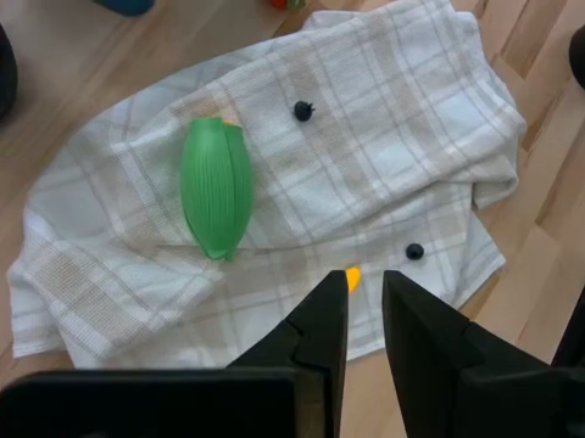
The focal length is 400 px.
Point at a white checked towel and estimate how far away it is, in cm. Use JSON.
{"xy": [374, 174], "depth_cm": 32.5}
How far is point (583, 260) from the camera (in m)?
0.425
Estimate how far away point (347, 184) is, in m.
0.315
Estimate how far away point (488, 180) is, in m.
0.358
